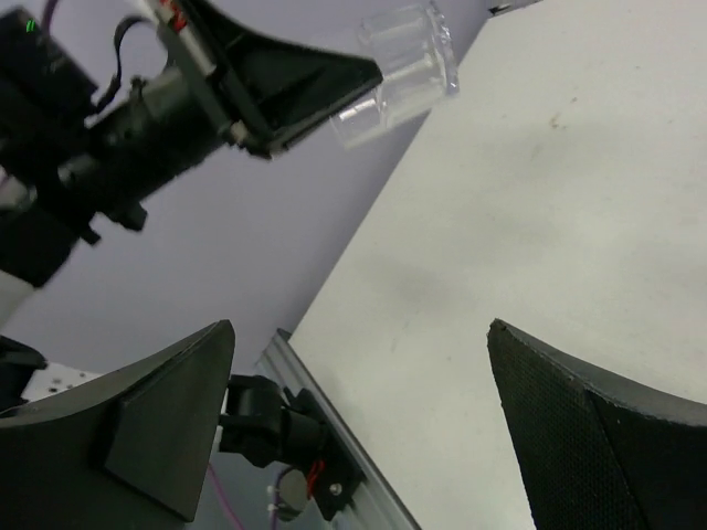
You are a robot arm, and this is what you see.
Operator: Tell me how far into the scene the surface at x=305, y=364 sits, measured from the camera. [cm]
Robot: Close to 71.1 cm.
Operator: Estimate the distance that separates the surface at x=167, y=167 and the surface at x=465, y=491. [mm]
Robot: The distance is about 366 mm.
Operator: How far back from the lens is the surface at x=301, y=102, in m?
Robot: Around 0.261 m.
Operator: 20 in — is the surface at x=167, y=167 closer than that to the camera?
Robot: yep
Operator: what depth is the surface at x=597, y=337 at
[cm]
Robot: Looks like 37.0 cm.
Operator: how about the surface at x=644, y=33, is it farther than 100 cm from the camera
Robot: nope
